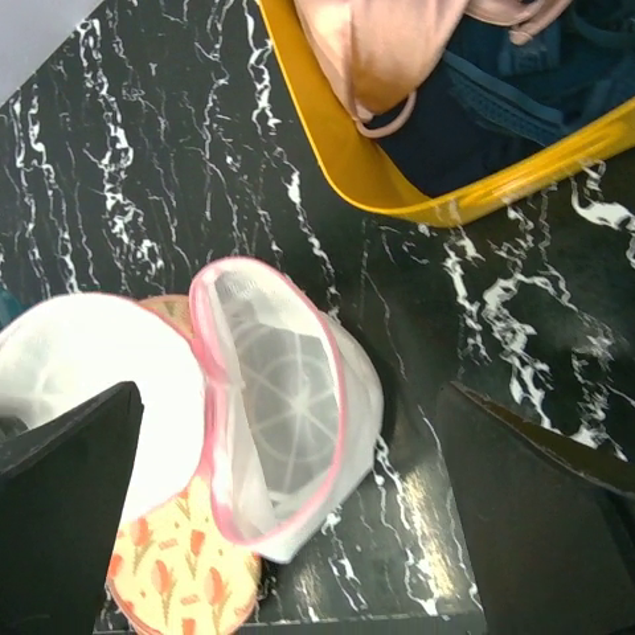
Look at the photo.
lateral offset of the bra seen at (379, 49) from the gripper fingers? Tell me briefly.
Best guess: 5.8 cm right.
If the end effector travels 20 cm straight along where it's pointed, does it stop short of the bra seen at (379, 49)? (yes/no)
Yes
